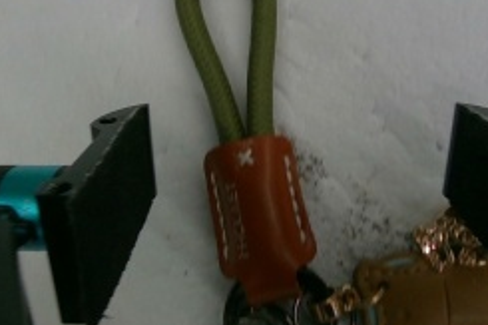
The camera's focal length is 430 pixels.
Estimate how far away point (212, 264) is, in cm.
11.6
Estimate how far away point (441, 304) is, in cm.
9.8
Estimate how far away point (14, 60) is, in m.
0.14
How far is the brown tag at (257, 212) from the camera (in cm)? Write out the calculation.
True size ~ 3.9 cm
Edge pixels: (240, 140), (278, 299)
Size in pixels = sqrt((278 - 240)**2 + (299 - 140)**2) = 163 px
Distance from the camera = focal length * true size / size in pixels = 430 * 3.9 / 163 = 10.3 cm
